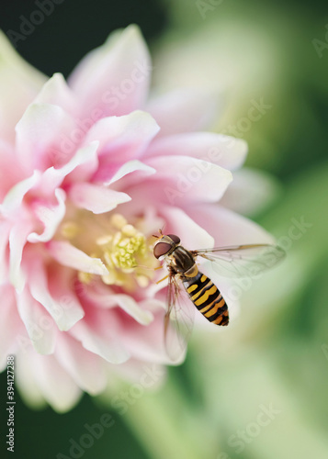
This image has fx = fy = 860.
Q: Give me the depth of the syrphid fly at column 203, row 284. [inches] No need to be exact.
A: The z-distance from the camera to the syrphid fly at column 203, row 284 is 3 in.
